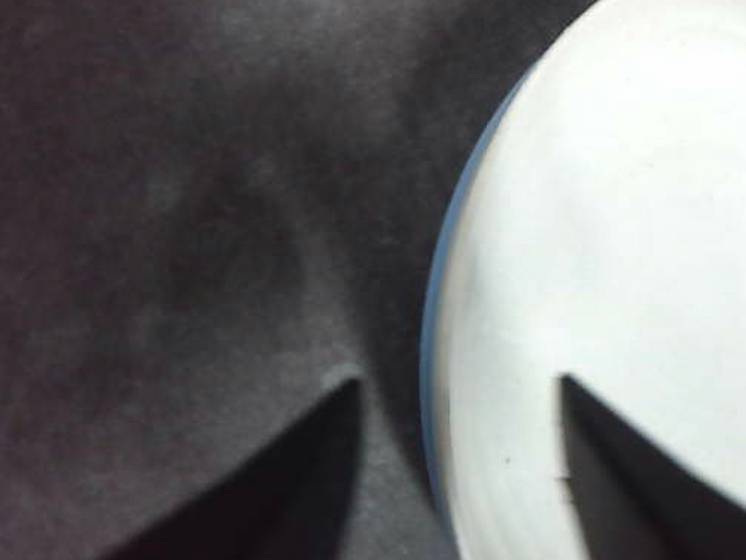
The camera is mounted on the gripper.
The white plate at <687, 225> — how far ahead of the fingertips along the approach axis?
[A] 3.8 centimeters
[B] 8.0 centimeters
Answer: B
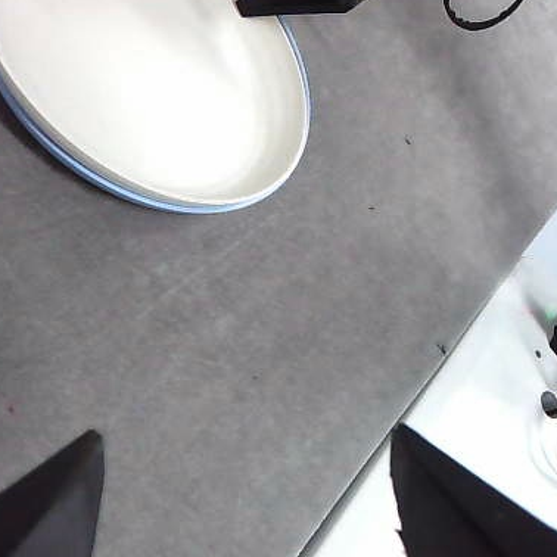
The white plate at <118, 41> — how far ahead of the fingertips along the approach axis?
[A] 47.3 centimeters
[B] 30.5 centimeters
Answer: B
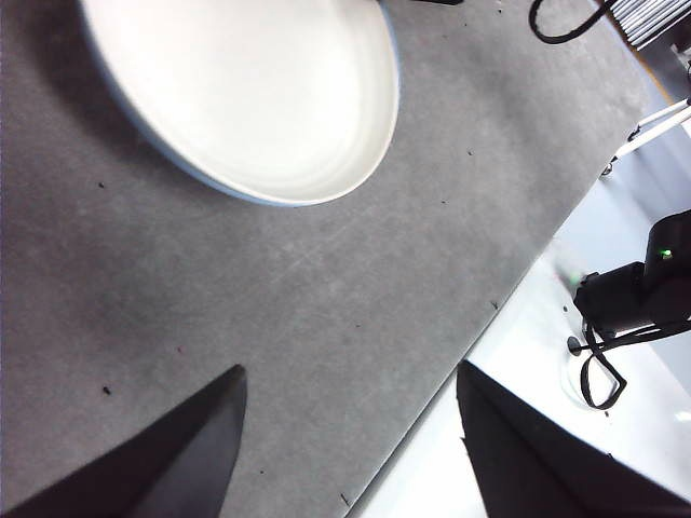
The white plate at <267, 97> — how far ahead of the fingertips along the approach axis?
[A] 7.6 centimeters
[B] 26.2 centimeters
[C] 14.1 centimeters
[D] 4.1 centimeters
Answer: B
